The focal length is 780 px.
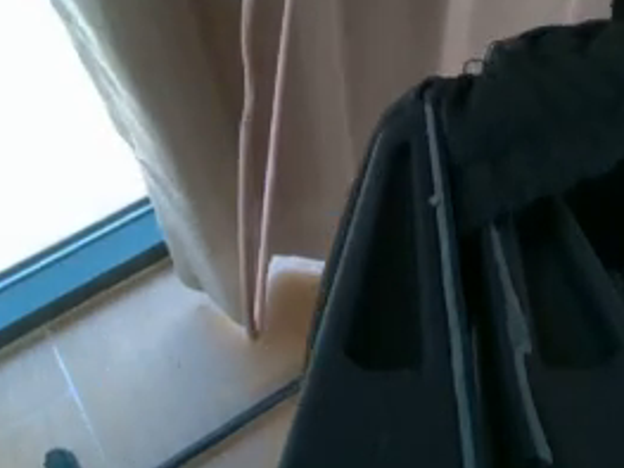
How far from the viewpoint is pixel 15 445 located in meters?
1.326

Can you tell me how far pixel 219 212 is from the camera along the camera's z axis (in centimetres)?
103.3

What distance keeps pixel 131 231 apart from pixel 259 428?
0.403 m

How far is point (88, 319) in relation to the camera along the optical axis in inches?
55.15

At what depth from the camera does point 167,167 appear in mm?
918

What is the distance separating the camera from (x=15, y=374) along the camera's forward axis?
53.82 inches

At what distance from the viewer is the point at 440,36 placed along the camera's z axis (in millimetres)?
988

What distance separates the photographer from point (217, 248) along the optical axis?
1106mm

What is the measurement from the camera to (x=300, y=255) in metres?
1.353

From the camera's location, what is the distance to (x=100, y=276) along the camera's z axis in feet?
4.481

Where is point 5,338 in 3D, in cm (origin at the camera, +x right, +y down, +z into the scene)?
(-50.1, 17.0, 135.5)

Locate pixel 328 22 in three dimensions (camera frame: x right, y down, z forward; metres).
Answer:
(0.020, -0.231, 0.829)

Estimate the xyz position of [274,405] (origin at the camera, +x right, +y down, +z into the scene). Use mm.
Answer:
(-58, 284, 1331)

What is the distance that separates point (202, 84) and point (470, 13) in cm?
38.0

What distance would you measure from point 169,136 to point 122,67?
0.419 feet
